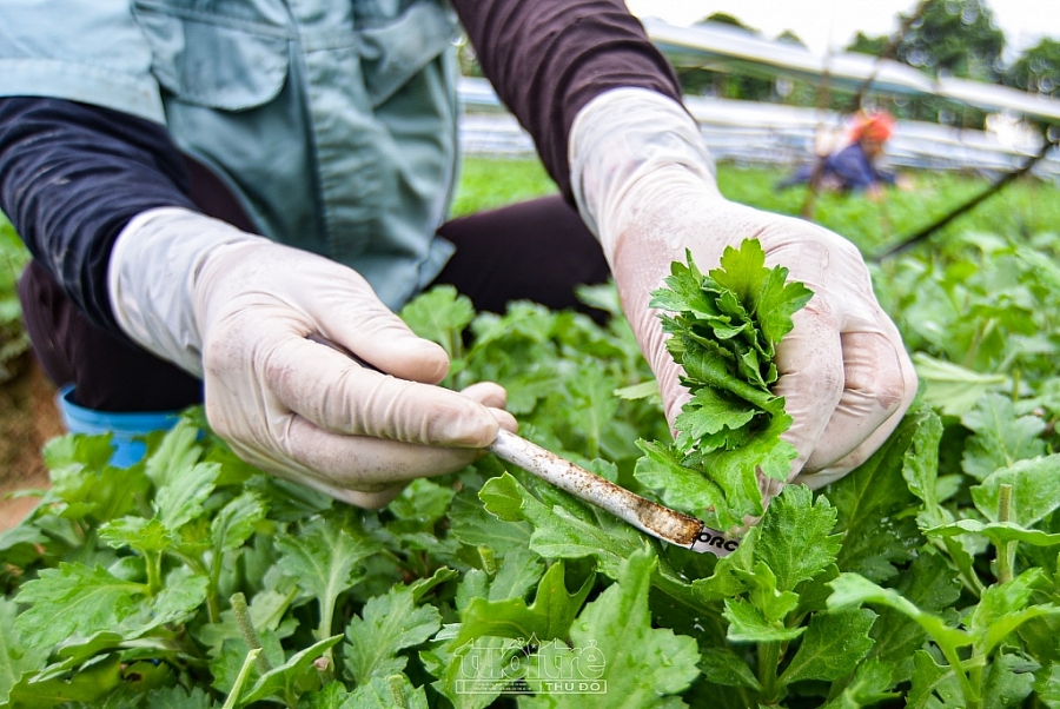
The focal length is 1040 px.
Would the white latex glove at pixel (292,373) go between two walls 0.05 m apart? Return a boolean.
False

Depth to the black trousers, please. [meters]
0.952

